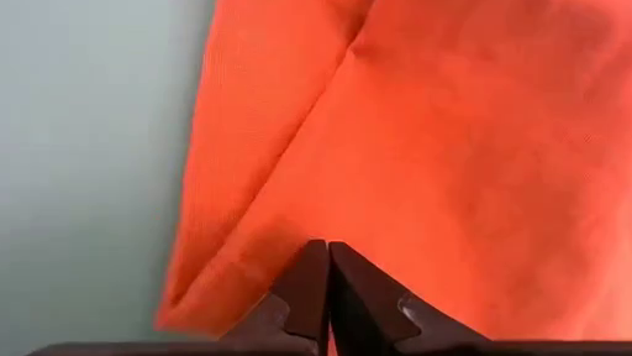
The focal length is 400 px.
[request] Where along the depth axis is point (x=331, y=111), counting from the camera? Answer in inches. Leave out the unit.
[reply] 4.4
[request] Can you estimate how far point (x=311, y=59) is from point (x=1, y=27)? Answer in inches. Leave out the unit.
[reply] 2.8
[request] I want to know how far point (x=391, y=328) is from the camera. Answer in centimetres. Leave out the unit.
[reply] 6.2
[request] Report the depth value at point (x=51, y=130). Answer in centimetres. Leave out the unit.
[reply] 8.4
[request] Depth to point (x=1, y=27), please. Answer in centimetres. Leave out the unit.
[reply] 8.0
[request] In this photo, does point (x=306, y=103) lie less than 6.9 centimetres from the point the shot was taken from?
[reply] No
